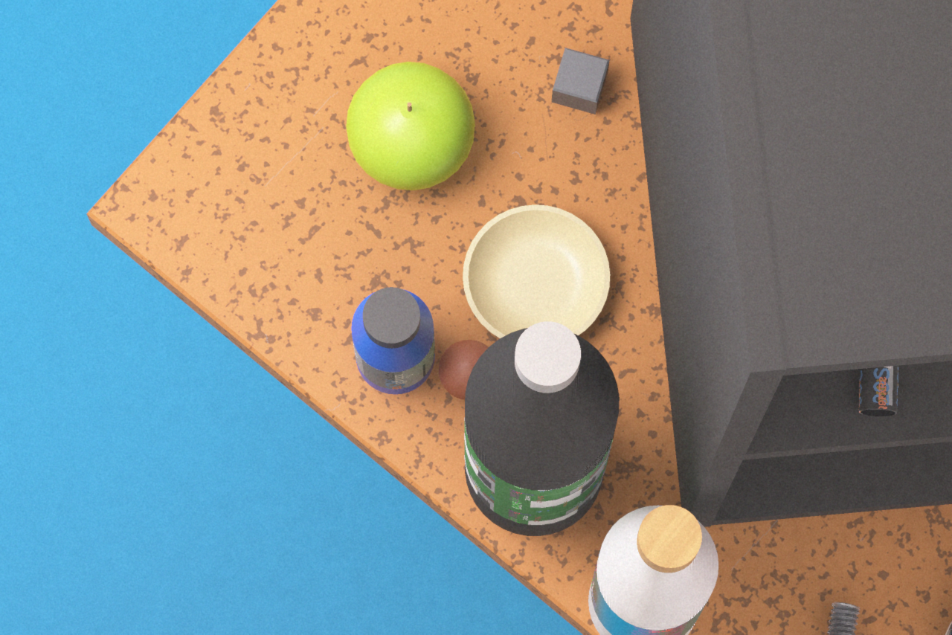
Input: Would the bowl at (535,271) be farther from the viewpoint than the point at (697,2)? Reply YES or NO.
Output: YES
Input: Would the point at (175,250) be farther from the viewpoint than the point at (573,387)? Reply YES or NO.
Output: YES
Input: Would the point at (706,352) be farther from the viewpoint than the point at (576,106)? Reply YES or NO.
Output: NO
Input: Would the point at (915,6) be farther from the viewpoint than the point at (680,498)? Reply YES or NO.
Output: NO
